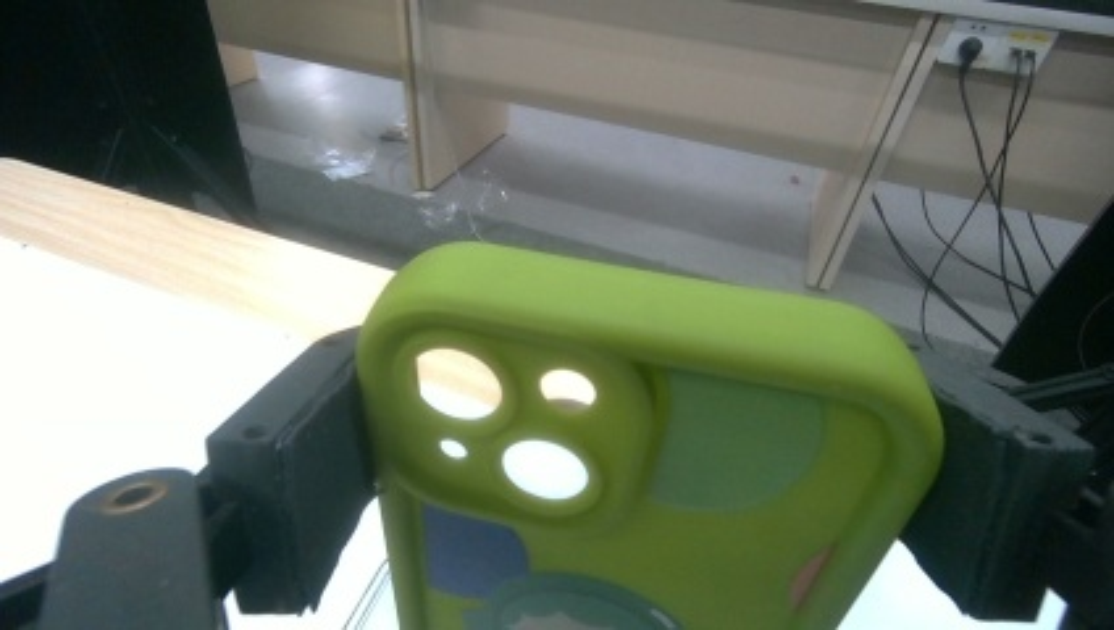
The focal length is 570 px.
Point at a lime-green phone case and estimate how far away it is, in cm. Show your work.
Position in the image: (673, 481)
Endpoints: (371, 437), (939, 437)
Apparent span = 939 - 371 = 568 px
Real span ≈ 7.6 cm
Depth = focal length · real span / apparent span = 570 · 7.6 / 568 = 7.6 cm
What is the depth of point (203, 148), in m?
1.281
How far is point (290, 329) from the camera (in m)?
0.339
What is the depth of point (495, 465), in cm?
8.4
